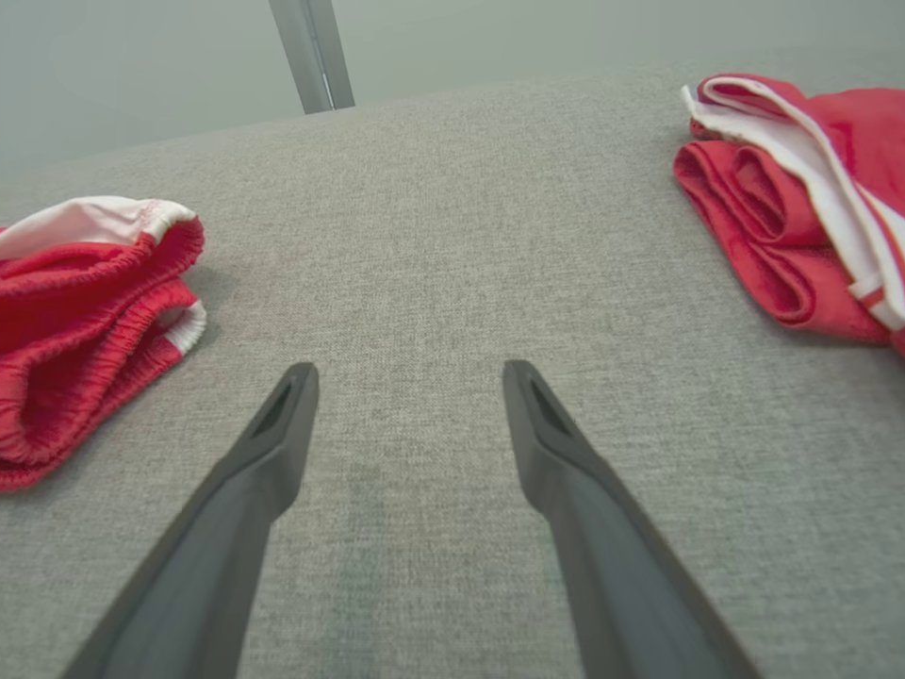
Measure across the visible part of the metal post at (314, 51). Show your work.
True span: about 7.0 cm
Edge pixels: (287, 58), (341, 46)
Span in the image = sqrt((341 - 287)^2 + (58 - 46)^2) = 55 px
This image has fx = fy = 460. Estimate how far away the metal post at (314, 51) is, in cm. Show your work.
Distance from the camera = focal length * true span / span in the image = 460 * 7.0 / 55 = 58.5 cm
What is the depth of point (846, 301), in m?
0.12
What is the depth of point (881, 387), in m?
0.12
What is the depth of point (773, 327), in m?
0.14
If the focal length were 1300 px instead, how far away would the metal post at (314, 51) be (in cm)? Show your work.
Distance from the camera = focal length * true span / span in the image = 1300 * 7.0 / 55 = 165.5 cm
